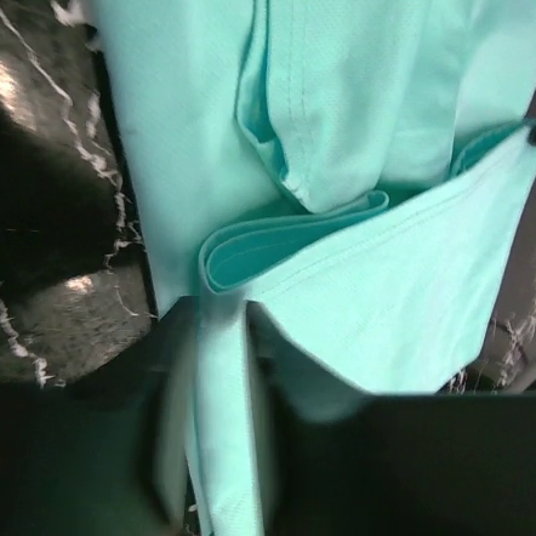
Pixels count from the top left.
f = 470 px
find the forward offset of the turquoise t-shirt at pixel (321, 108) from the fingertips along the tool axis 2.4 in or so.
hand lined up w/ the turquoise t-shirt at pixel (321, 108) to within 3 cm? no
